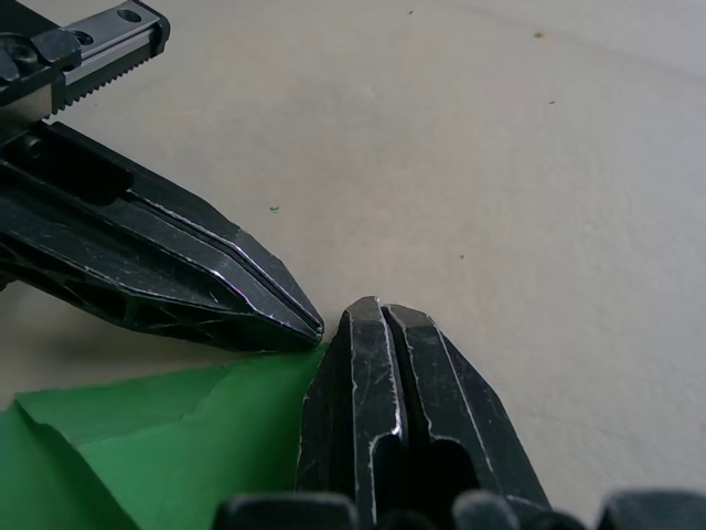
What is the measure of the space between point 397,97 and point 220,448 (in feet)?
0.409

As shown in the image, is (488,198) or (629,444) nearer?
(629,444)

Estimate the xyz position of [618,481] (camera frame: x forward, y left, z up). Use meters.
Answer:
(0.081, -0.051, -0.042)

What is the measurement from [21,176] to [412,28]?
5.75 inches

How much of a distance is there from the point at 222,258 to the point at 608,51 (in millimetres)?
158

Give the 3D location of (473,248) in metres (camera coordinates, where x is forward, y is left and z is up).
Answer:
(0.117, -0.033, 0.004)

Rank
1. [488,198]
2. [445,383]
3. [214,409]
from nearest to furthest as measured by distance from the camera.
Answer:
[445,383] → [214,409] → [488,198]

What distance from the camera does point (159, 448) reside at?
0.086 m

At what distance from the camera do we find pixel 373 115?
15.0 centimetres

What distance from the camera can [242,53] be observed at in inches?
6.88

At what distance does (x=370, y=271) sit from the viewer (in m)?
0.116

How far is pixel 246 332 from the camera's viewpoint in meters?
0.098

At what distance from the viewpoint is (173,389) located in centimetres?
9.4

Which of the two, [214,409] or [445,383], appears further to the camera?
[214,409]

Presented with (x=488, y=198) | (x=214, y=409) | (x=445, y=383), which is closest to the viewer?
(x=445, y=383)

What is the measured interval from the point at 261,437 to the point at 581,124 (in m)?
0.133

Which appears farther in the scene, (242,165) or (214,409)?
(242,165)

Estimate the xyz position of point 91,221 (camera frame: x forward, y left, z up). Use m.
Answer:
(0.090, 0.055, 0.009)

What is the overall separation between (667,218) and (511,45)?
3.45 inches

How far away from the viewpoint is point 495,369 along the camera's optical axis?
97mm

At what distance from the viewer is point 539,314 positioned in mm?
104

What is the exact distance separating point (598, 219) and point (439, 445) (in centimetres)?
9.1

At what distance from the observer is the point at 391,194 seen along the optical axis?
0.426 ft
